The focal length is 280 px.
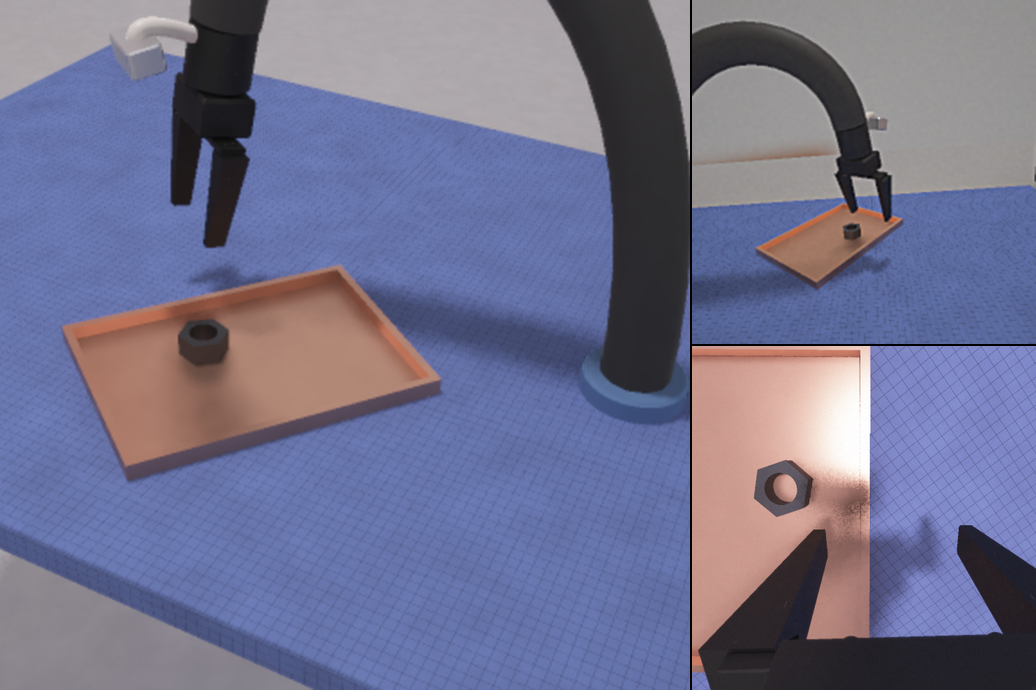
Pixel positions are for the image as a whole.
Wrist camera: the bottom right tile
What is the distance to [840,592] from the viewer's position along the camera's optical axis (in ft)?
0.829

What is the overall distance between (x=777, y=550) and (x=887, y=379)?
0.169 metres

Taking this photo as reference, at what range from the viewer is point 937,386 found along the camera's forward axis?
0.223 meters

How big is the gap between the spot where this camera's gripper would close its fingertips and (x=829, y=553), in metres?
0.098

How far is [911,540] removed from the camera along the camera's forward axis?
0.808 ft

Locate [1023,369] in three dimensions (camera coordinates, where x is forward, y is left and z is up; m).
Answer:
(0.219, -0.126, 0.117)

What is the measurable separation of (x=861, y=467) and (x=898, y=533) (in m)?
0.067

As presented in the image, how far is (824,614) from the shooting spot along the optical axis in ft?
0.843

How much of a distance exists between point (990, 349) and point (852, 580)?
0.716 ft

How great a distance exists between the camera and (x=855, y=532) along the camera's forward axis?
242mm

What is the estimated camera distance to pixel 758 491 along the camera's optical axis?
0.711 ft

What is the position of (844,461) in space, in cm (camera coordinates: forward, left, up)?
(23.2, 1.6, 4.7)

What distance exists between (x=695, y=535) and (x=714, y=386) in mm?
122

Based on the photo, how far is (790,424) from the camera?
227mm

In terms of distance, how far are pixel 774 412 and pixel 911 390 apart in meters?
0.110

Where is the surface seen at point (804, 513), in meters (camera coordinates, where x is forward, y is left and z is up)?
(0.240, 0.050, 0.004)

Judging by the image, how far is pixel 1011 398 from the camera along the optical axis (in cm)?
22.3

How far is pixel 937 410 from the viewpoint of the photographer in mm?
226

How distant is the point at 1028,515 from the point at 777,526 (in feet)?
0.713
